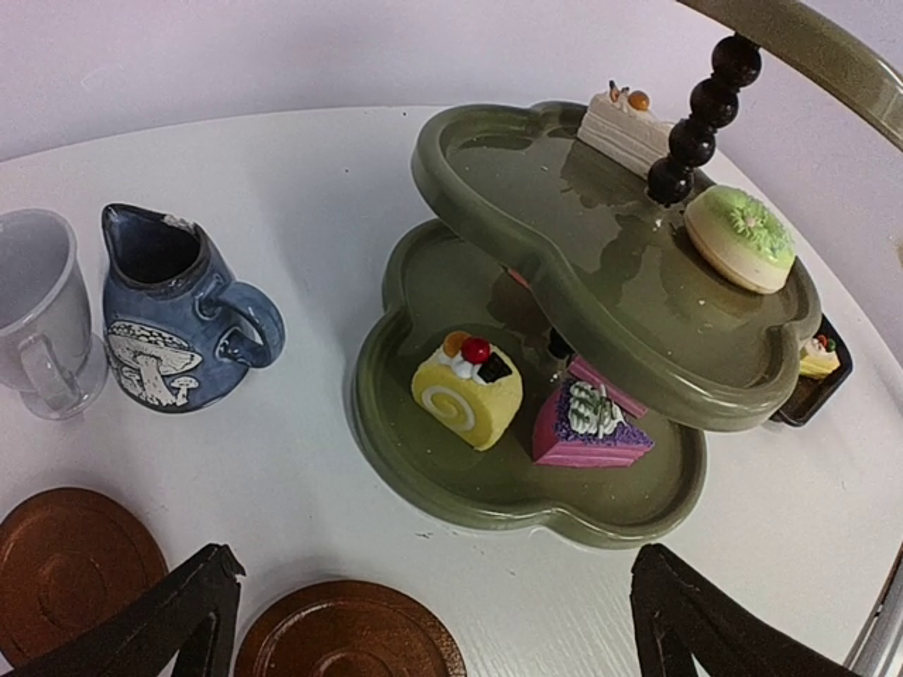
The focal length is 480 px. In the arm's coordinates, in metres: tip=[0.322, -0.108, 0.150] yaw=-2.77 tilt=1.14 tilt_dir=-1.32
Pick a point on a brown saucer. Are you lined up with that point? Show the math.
Brown saucer: pixel (340, 628)
Where the gripper would land if it went straight down: (364, 623)
Offset right in the picture ~ -0.011 m
Offset up in the picture ~ -0.003 m
Picture right, in the arm's axes = (cos(yaw), sin(yaw)) = (cos(-2.77), sin(-2.77)) = (-0.932, -0.363)
Picture up, in the arm's axes = (-sin(yaw), cos(yaw)) = (0.363, -0.932)
Move = offset right * picture right + offset up * picture up = -0.011 * (-0.932, -0.363) + (-0.003) * (0.363, -0.932) = (0.009, 0.007) m
New position = tip + move = (0.322, -0.108) + (0.009, 0.007) = (0.331, -0.101) m
Distance to move = sqrt(0.009**2 + 0.007**2) = 0.011 m
Lined up (within 0.02 m)? 0.011 < 0.02, so yes
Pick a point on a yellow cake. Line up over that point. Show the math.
Yellow cake: pixel (469, 384)
Where the gripper would land if it went straight down: (364, 623)
Offset right in the picture ~ 0.040 m
Offset up in the picture ~ 0.117 m
Picture right, in the arm's axes = (cos(yaw), sin(yaw)) = (cos(-2.77), sin(-2.77)) = (-0.932, -0.363)
Picture up, in the arm's axes = (-sin(yaw), cos(yaw)) = (0.363, -0.932)
Move = offset right * picture right + offset up * picture up = 0.040 * (-0.932, -0.363) + 0.117 * (0.363, -0.932) = (0.005, -0.124) m
New position = tip + move = (0.322, -0.108) + (0.005, -0.124) = (0.327, -0.232) m
Distance to move = sqrt(0.005**2 + (-0.124)**2) = 0.124 m
Lined up before moving (within 0.02 m)? 0.124 >= 0.02, so no
